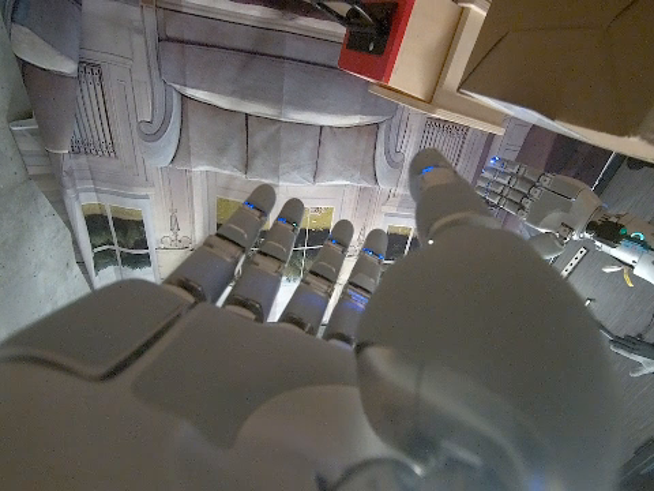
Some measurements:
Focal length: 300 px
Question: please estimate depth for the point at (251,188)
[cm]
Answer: 84.2cm

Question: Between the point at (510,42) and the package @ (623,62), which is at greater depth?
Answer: the point at (510,42)

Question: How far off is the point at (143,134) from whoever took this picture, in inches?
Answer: 29.2in

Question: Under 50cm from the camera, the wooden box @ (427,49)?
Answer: yes

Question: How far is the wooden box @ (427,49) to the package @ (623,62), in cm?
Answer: 22.9cm

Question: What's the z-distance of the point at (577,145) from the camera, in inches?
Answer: 38.9in

